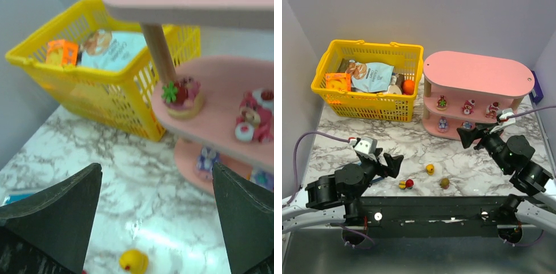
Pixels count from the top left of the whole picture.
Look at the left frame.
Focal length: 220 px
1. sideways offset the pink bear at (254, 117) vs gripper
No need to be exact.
Roughly 4 inches right.
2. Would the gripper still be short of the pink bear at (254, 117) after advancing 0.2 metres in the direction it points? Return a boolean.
false
